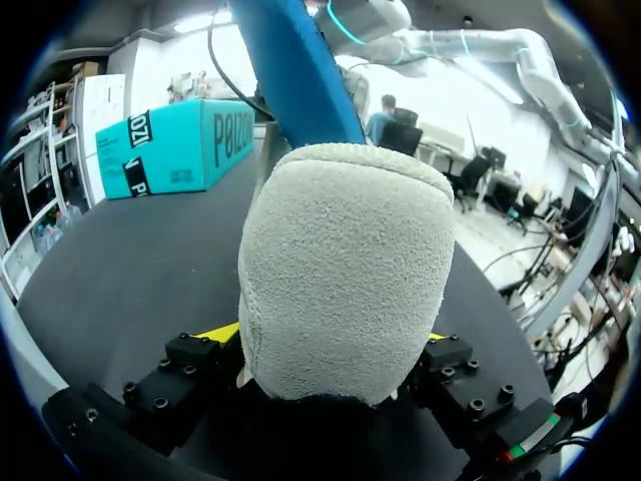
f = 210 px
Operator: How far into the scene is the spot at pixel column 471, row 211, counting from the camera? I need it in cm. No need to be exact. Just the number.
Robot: 275
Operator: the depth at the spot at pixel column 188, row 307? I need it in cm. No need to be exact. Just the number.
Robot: 13
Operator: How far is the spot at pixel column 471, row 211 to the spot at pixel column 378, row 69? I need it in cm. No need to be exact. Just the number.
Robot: 264
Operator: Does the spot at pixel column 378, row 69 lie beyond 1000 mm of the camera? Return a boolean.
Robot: true
